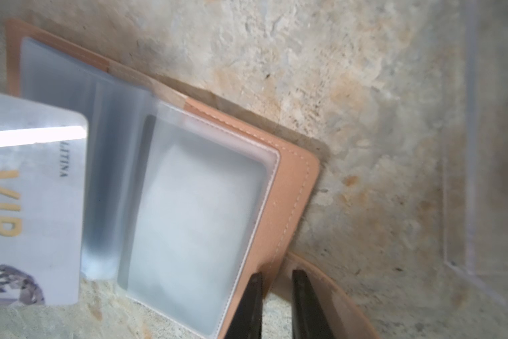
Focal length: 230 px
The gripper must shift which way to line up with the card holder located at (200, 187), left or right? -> Left
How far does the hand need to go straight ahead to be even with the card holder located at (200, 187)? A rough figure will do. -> 20 mm
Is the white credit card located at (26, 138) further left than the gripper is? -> Yep
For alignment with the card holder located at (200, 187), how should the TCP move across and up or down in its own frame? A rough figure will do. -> 35 mm left, 31 mm up
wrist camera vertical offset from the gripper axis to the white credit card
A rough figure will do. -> 58 mm up
